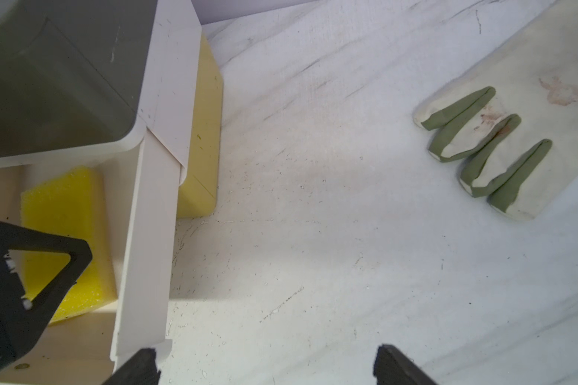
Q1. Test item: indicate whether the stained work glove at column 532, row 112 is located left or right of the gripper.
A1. right

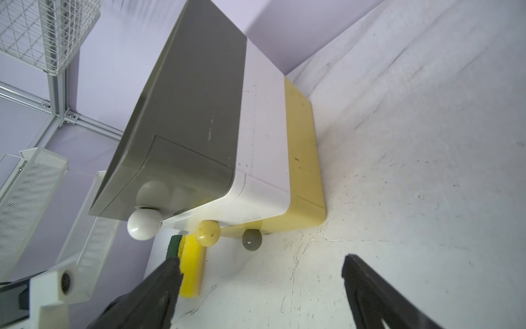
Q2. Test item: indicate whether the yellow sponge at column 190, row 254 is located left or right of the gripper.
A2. left

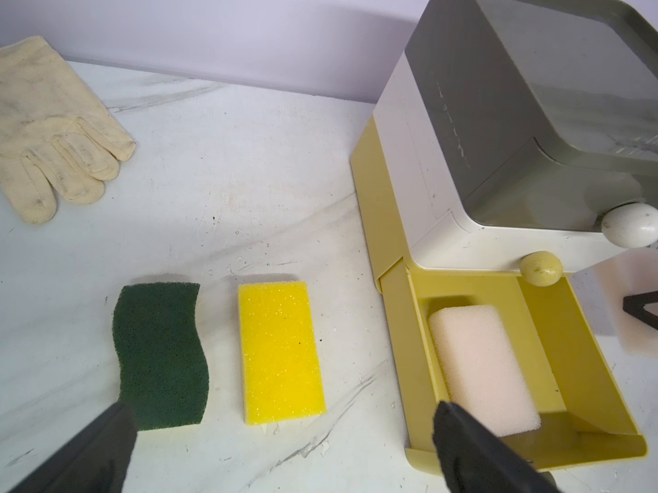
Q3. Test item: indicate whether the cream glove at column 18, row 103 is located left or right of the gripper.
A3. left

